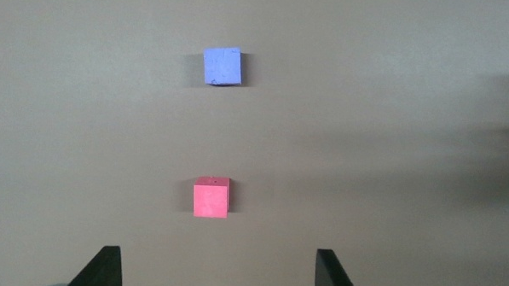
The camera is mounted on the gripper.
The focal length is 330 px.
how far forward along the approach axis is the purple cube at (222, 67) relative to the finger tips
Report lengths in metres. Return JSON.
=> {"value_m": 0.414}
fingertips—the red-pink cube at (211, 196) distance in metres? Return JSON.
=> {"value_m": 0.429}
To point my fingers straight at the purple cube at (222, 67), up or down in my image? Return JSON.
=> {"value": "up"}
